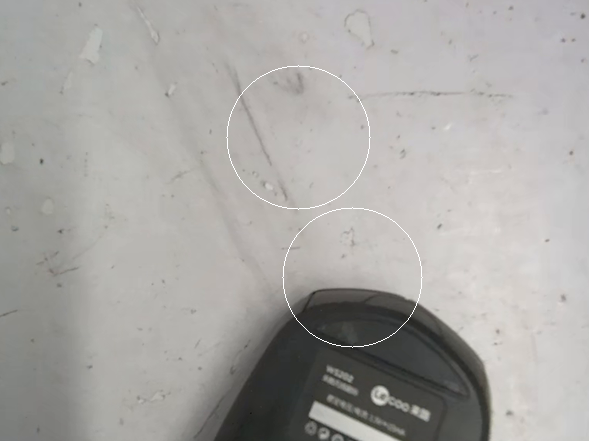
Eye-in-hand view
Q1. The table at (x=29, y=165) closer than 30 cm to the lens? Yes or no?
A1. yes

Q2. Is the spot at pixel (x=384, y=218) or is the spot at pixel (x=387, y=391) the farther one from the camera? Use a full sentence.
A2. Of the spot at pixel (x=384, y=218) and the spot at pixel (x=387, y=391), the one with the larger depth is the spot at pixel (x=384, y=218).

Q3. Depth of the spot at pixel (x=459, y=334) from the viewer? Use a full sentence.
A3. The depth of the spot at pixel (x=459, y=334) is 13.6 cm.

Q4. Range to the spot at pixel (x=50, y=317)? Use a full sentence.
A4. From the viewpoint of this photo, the spot at pixel (x=50, y=317) is 13.6 cm away.

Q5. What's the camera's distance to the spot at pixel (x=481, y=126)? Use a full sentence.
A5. The estimated depth of the spot at pixel (x=481, y=126) from the camera is 14.8 cm.

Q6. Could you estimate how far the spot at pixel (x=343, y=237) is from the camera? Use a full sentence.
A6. Seen from the camera, the spot at pixel (x=343, y=237) lies at a depth of 14.1 cm.

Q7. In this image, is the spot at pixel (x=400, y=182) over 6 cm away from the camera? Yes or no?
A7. yes

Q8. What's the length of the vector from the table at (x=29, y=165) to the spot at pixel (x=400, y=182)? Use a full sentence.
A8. The straight-line distance between the table at (x=29, y=165) and the spot at pixel (x=400, y=182) is 10.1 cm.

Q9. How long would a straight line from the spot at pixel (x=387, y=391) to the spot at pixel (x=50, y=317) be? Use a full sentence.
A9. The straight-line distance between the spot at pixel (x=387, y=391) and the spot at pixel (x=50, y=317) is 9.0 cm.

